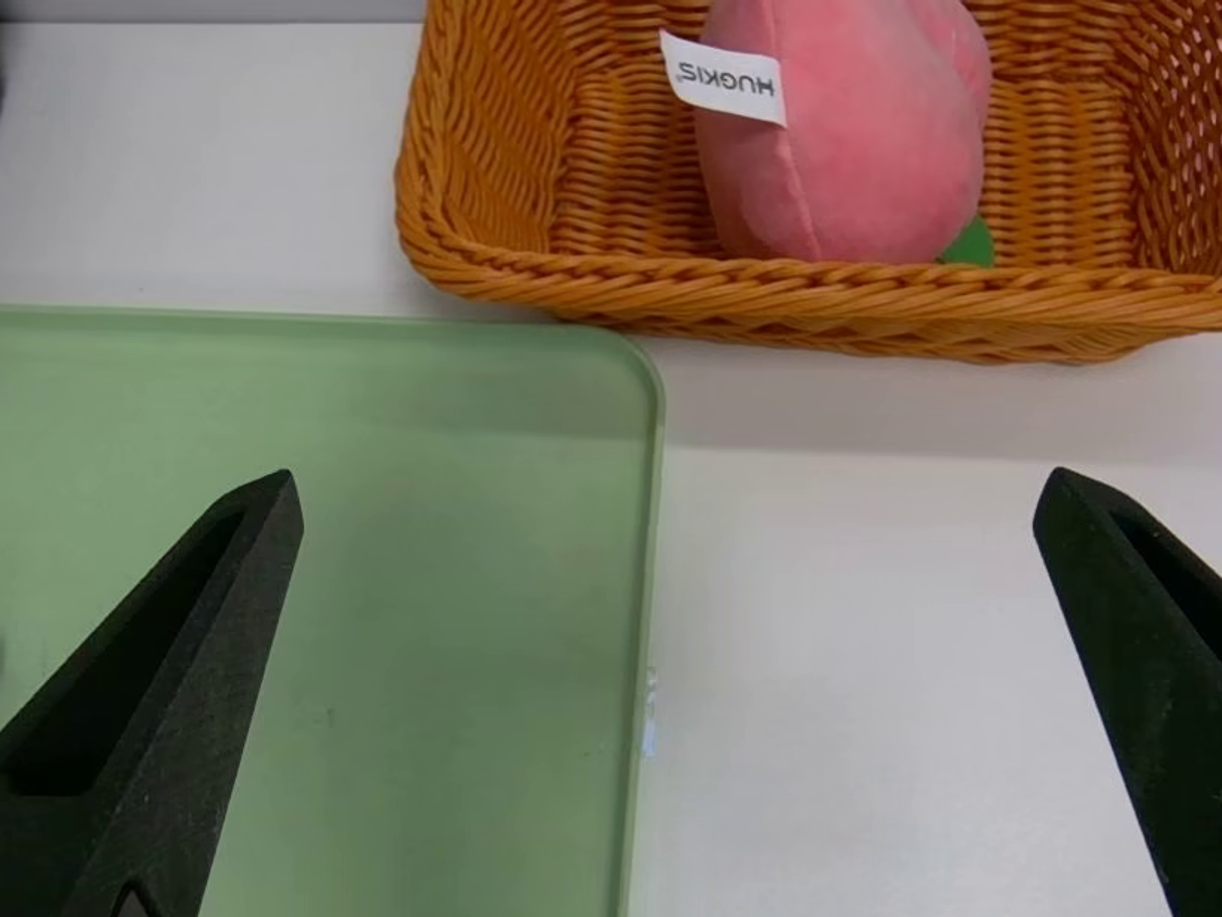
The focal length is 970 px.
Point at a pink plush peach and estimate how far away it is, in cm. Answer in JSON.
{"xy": [844, 133], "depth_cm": 27.6}
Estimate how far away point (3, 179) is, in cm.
43.5
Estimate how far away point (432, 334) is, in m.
0.382
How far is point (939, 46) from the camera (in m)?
0.298
